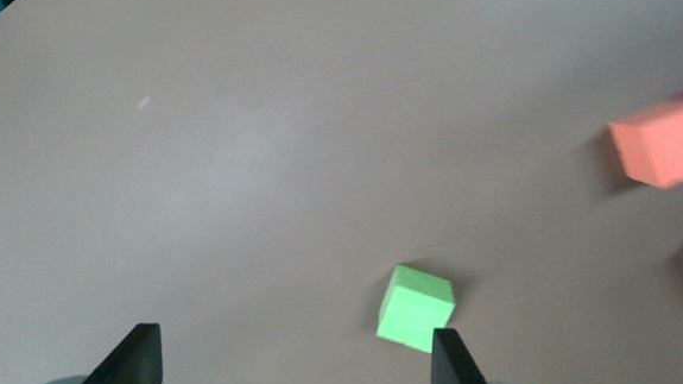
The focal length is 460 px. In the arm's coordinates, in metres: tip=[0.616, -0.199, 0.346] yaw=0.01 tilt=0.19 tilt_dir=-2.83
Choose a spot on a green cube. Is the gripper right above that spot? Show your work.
Green cube: pixel (415, 306)
Where the gripper would land: (374, 188)
Gap right in the picture ≈ 0.045 m
Gap up in the picture ≈ -0.108 m
Picture right, in the arm's axes = (cos(yaw), sin(yaw)) = (cos(0.01), sin(0.01)) = (1.000, 0.010)
Picture up, in the arm's axes = (-sin(yaw), cos(yaw)) = (-0.010, 1.000)
Move = gap right × picture right + gap up × picture up = 0.045 × (1.000, 0.010) + (-0.108) × (-0.010, 1.000) = (0.046, -0.108) m
New position = tip + move = (0.616, -0.199) + (0.046, -0.108) = (0.662, -0.307) m
Distance to move = √(0.046² + (-0.108)²) = 0.117 m
Lined up (within 0.02 m)? 0.117 ≥ 0.02, so no
